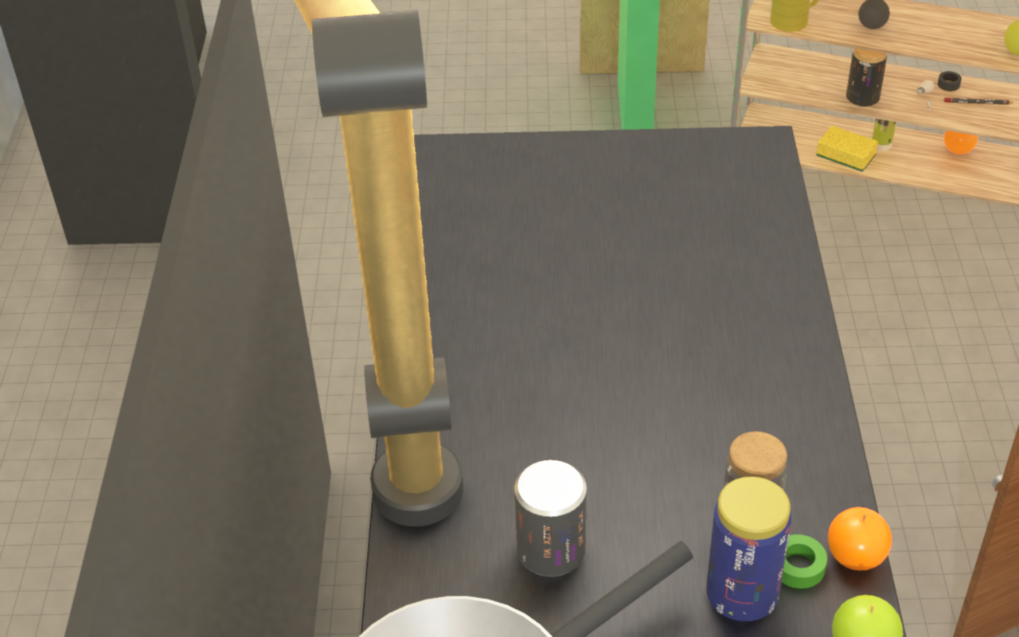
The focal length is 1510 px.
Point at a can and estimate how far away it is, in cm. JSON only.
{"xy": [550, 517], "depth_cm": 153.4}
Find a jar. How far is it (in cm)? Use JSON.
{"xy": [748, 549], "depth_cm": 147.1}
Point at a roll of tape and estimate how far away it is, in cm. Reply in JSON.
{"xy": [810, 552], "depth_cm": 160.7}
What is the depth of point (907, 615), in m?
2.46
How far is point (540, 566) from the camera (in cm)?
159.5
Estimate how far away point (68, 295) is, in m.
3.06
